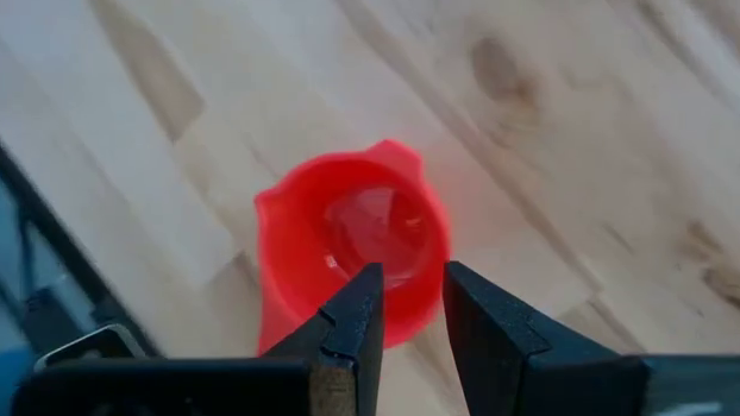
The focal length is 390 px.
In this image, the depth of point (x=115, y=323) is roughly 23.6 cm.
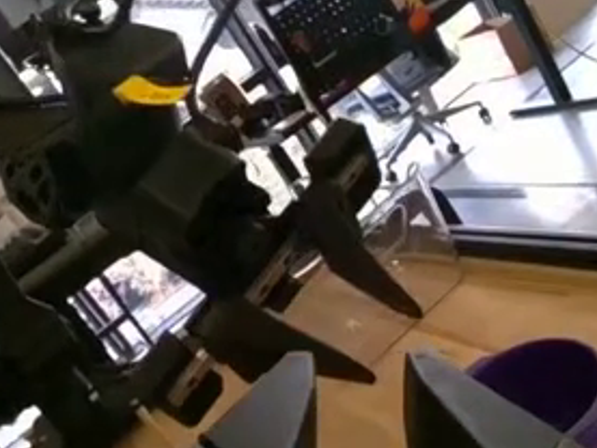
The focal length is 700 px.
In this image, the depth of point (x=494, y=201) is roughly 284.6 cm.
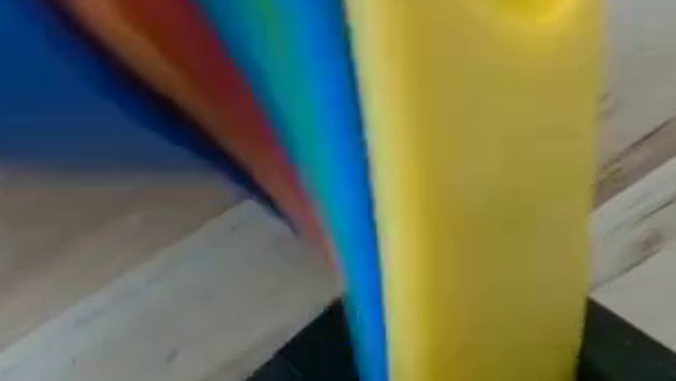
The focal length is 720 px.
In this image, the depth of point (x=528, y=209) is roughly 7.0 cm.
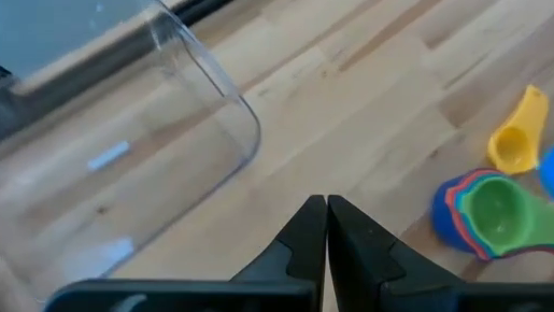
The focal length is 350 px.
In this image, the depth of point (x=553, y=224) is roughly 30.6 cm.
